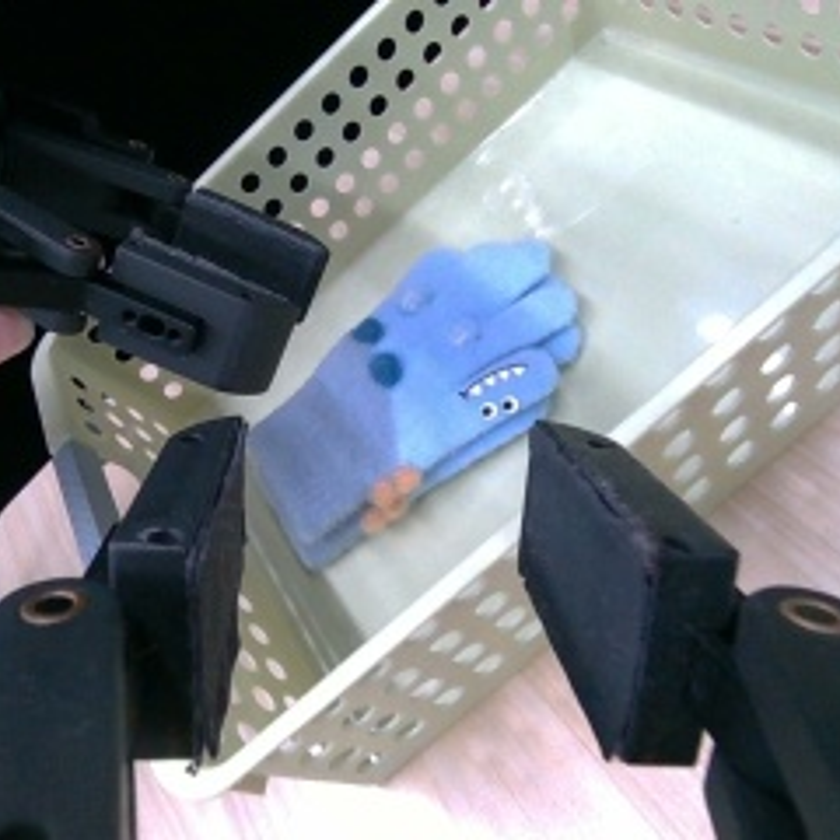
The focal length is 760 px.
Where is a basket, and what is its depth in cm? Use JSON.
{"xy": [771, 159], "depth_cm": 26.2}
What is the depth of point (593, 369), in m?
0.263
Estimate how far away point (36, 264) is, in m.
0.152
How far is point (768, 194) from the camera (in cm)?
25.7
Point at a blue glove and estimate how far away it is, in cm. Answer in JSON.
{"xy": [432, 383], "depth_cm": 27.2}
